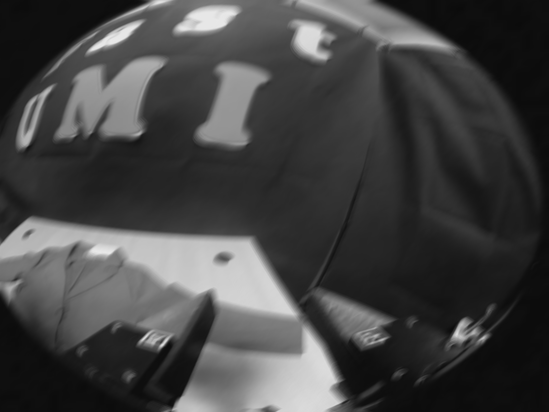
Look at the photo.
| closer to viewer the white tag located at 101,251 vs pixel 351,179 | the white tag located at 101,251 |
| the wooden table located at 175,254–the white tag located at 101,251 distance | 254 millimeters |
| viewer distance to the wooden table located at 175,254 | 522 millimeters |
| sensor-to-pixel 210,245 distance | 633 millimeters |
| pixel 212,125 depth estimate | 466 millimeters |
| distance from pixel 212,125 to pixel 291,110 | 244 millimeters |
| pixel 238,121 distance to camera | 484 millimeters |
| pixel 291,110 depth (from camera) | 518 millimeters |
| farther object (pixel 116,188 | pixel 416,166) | pixel 416,166 |
